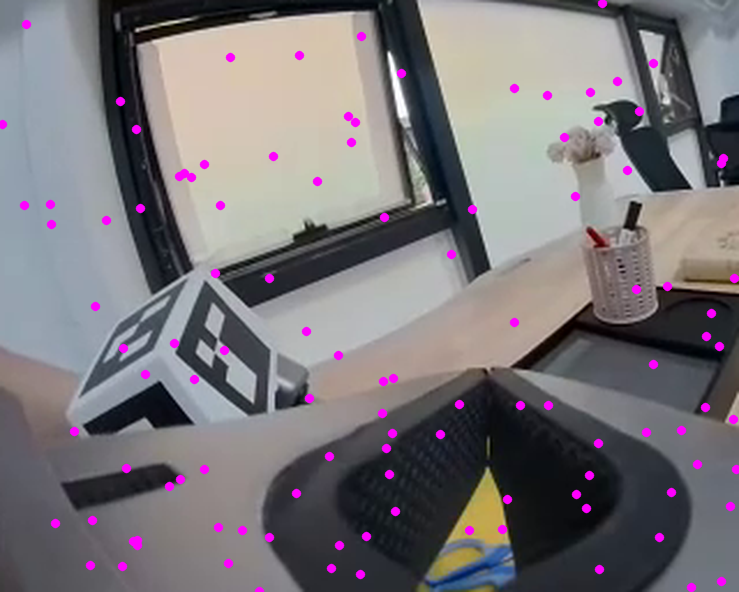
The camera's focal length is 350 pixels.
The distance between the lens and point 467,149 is 120.7 centimetres.
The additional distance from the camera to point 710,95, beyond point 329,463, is 153.4 centimetres.
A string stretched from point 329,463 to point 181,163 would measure 120.4 centimetres.
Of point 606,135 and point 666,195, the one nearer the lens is point 606,135.
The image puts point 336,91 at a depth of 111.0 centimetres.
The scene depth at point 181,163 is 103.8 centimetres.
